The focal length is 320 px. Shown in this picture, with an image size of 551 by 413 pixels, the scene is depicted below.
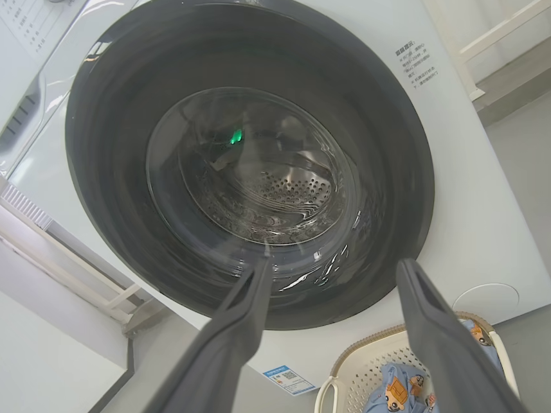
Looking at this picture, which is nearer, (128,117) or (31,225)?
(128,117)

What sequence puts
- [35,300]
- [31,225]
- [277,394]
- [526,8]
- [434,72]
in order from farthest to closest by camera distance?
[31,225], [35,300], [526,8], [277,394], [434,72]

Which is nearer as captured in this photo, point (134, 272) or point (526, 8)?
point (134, 272)

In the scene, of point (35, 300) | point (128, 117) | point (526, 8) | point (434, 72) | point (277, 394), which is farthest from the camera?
point (35, 300)

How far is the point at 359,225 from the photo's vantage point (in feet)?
1.503

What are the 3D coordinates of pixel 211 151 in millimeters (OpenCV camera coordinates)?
(-91, -78, 486)

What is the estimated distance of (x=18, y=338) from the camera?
1.506 metres

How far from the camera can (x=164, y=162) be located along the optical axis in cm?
49.7

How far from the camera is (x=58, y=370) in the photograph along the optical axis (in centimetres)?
155.5

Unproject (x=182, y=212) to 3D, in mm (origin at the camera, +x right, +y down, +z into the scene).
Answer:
(-150, 12, 546)

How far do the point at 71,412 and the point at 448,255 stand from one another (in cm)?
193.5

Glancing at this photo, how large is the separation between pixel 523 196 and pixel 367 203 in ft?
1.896

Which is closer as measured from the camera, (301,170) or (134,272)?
(301,170)

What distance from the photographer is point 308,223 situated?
52.7cm

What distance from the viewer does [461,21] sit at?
1.137 m

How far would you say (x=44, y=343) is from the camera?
1.536m

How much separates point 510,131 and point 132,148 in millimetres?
1109

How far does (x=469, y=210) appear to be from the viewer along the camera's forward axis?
40.9 centimetres

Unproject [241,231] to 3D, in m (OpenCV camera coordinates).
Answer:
(-0.058, 0.044, 0.556)

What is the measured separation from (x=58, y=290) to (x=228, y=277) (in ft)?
6.067

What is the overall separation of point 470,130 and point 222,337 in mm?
400

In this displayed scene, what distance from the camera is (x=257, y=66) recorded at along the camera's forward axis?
364 millimetres

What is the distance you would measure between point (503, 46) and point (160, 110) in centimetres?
139.8
